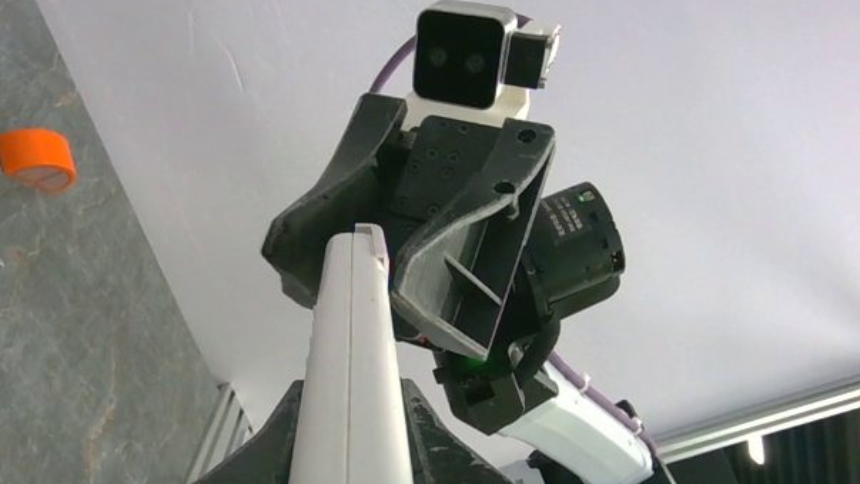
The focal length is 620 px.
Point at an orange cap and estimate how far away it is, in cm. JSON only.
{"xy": [36, 154], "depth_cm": 49.2}
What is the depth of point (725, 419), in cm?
87.3
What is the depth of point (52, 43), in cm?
63.7
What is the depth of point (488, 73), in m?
0.283
